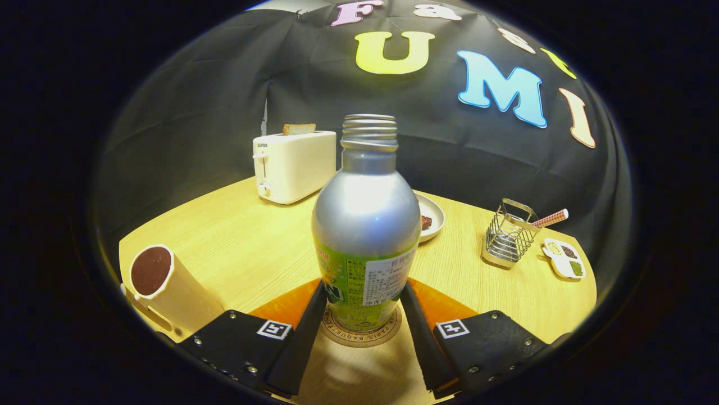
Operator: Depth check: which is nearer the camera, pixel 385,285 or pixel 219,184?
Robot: pixel 385,285
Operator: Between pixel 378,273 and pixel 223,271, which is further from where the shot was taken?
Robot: pixel 223,271
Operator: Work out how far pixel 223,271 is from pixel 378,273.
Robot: 26 centimetres
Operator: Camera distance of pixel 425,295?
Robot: 11 centimetres
